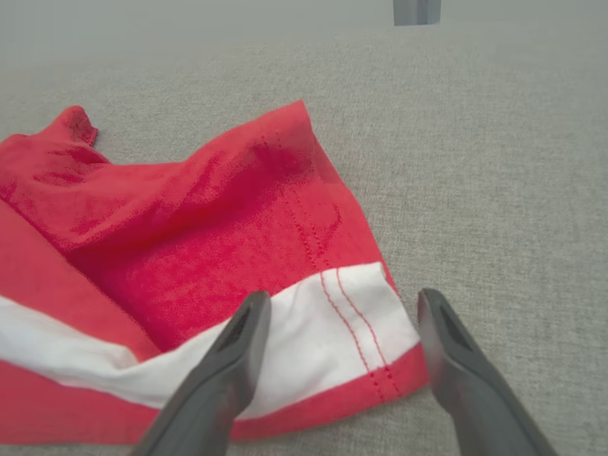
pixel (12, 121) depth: 11.8 inches
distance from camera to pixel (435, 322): 3.3 inches
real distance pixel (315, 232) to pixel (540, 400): 3.6 inches
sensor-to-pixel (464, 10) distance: 21.0 inches
